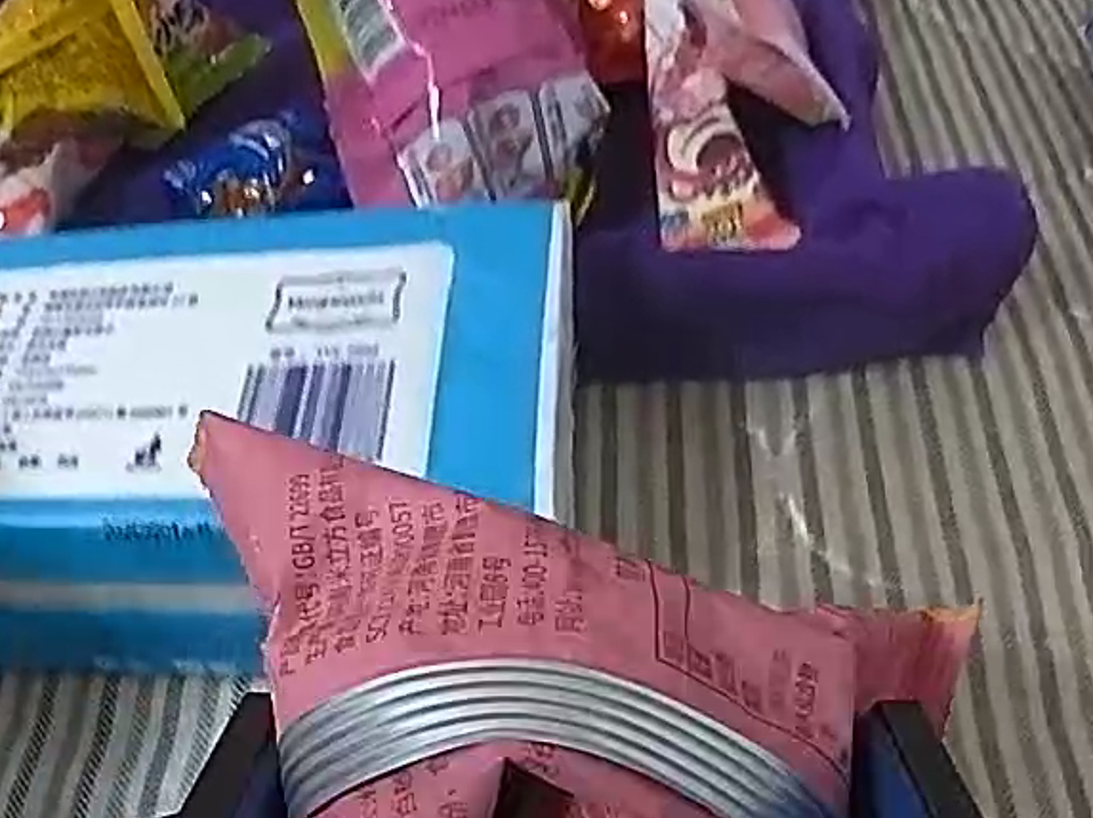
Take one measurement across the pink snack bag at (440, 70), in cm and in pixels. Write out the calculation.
Actual size ≈ 7.0 cm
Edges: (320, 79), (585, 60)
Size in the image = √((585 − 320)² + (79 − 60)²) = 266 px
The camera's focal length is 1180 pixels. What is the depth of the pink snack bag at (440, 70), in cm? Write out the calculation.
Depth = focal length × actual size / size in the image = 1180 × 7.0 / 266 = 31.1 cm
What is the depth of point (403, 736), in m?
0.091
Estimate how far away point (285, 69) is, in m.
0.398
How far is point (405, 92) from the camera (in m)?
0.288
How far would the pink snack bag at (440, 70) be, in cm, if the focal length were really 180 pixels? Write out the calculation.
Depth = focal length × actual size / size in the image = 180 × 7.0 / 266 = 4.7 cm
